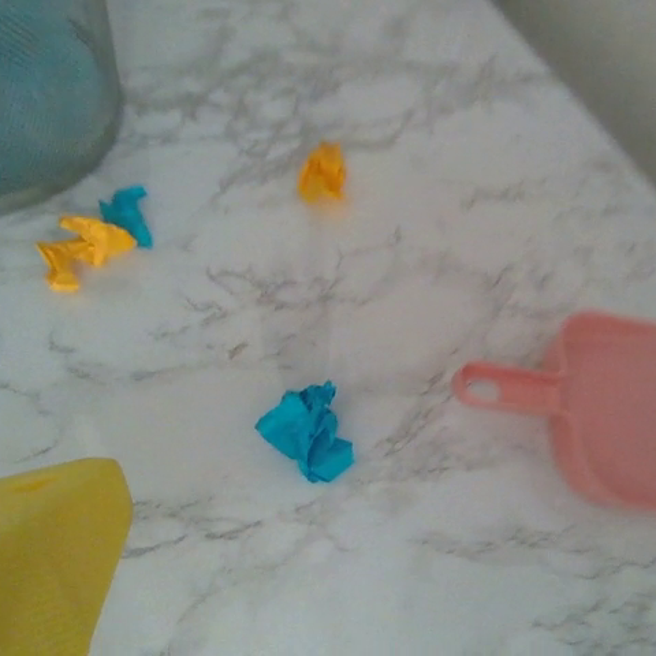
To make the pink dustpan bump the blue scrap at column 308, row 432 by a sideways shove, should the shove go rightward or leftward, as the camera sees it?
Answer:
leftward
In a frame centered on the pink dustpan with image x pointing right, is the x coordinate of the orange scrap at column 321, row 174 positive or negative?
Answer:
negative
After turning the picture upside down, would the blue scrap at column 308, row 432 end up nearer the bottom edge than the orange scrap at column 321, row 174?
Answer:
no
